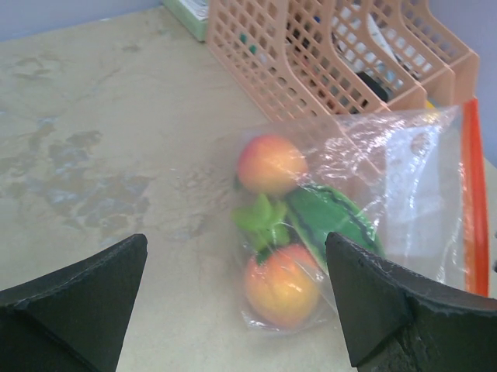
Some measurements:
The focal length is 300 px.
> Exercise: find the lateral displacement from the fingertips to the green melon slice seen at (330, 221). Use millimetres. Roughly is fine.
right 84
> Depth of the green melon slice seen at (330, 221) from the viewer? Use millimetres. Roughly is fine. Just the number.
292
